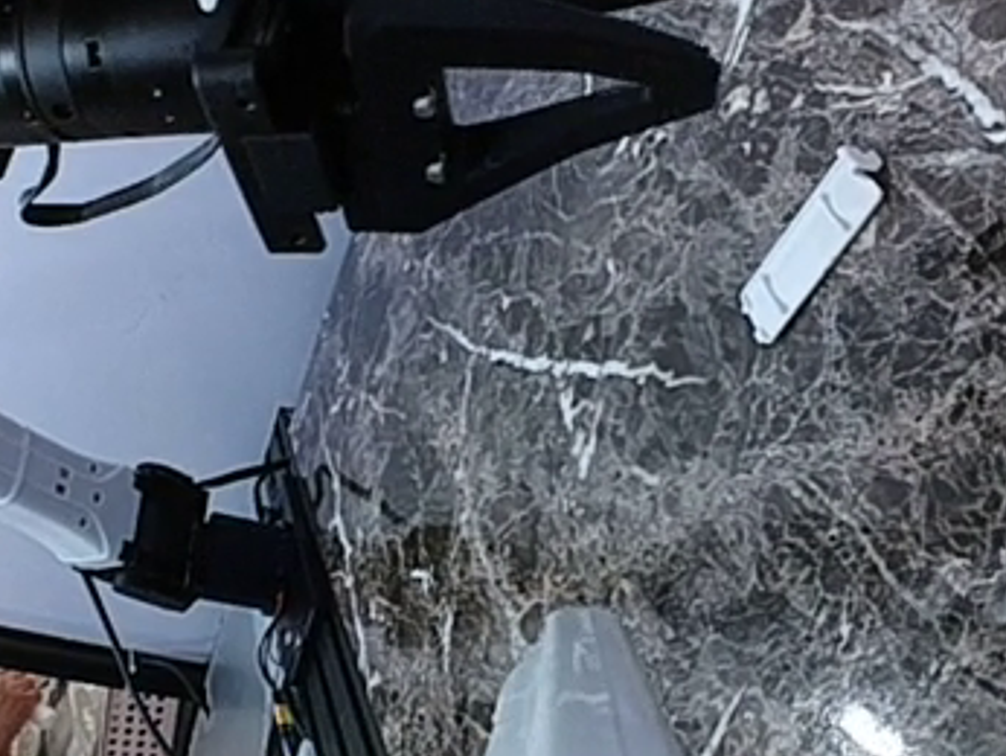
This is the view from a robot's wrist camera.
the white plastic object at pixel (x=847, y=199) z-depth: 25.8 cm
